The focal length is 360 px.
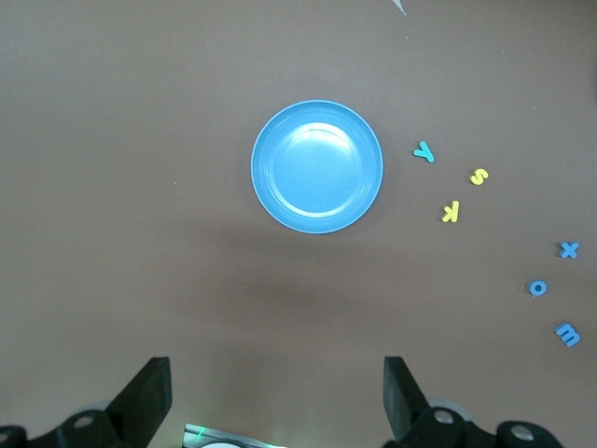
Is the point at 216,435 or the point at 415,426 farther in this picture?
the point at 216,435

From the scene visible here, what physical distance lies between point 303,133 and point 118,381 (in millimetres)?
561

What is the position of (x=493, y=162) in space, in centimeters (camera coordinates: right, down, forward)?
(29.2, -9.9, 54.5)

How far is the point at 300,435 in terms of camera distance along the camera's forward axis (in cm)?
66.5

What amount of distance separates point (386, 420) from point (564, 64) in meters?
0.634

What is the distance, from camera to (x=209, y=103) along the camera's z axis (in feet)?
1.822

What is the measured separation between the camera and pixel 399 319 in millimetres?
606

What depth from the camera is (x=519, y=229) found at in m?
0.562

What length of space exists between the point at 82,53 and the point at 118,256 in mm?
325

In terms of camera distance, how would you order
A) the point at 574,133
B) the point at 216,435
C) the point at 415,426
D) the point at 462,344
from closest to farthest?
1. the point at 415,426
2. the point at 574,133
3. the point at 462,344
4. the point at 216,435

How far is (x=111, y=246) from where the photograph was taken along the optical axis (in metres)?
0.614

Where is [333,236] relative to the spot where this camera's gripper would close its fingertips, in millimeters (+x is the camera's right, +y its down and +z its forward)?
(62, -49, 420)

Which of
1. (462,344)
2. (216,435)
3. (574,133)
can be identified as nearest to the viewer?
(574,133)

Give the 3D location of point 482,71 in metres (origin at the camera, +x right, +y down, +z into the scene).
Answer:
(0.263, -0.227, 0.520)

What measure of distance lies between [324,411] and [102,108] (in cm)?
63.6

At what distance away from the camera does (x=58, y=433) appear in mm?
99

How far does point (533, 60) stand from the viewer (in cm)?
51.2

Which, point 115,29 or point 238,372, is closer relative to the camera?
point 115,29

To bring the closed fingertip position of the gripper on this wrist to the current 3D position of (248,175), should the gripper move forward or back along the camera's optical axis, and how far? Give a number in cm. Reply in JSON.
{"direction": "forward", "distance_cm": 41.0}

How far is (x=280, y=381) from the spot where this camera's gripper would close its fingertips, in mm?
525

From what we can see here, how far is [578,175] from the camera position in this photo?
1.772 feet

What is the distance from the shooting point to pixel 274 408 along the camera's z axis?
65.6 cm

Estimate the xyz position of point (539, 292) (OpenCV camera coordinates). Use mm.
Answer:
(383, 104, 577)

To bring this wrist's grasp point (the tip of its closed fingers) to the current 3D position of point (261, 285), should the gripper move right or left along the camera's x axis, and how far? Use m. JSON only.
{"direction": "left", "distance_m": 0.057}

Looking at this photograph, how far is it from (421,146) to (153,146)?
0.418m

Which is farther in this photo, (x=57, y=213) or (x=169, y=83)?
(x=57, y=213)

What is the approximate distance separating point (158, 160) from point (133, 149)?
0.043 meters
